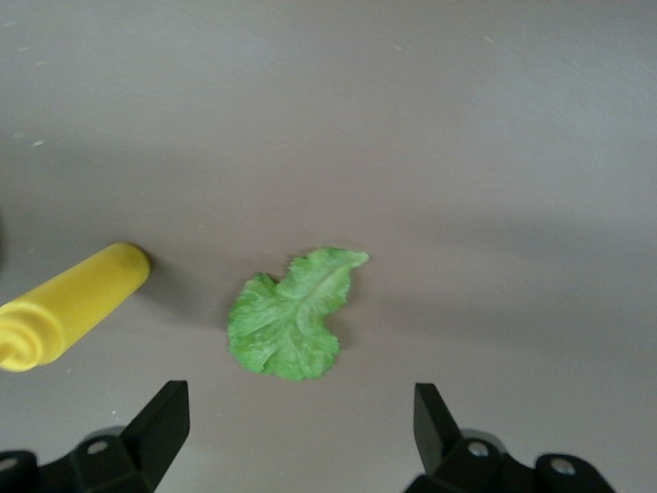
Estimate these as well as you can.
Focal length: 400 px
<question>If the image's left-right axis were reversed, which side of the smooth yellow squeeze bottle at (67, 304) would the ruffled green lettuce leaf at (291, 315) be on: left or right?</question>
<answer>Left.</answer>
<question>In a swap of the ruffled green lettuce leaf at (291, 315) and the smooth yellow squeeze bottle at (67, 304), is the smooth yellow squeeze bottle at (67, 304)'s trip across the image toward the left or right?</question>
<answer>Right.</answer>
